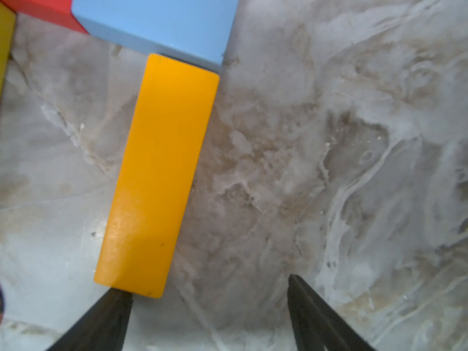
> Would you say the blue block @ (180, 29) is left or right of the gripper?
left
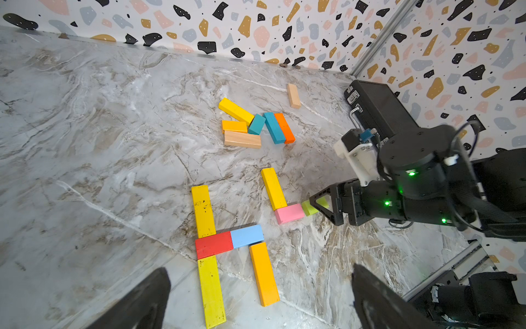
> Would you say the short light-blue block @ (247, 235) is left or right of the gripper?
left
